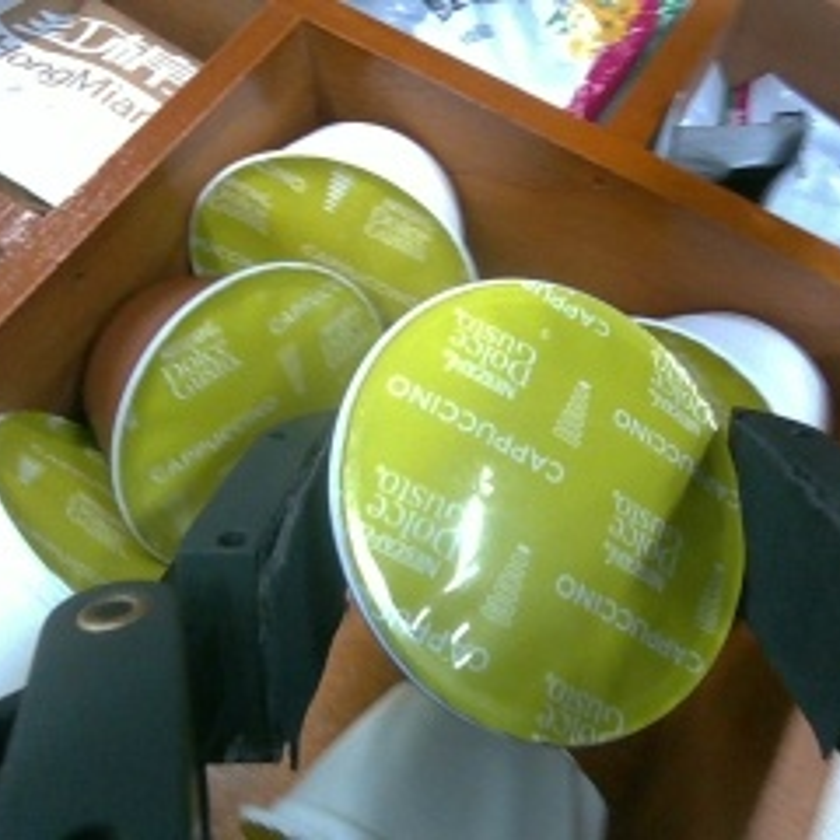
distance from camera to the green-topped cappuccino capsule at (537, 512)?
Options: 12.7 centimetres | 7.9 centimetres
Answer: 7.9 centimetres
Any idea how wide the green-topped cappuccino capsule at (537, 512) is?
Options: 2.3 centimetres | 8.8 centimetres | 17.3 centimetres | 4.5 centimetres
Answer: 4.5 centimetres
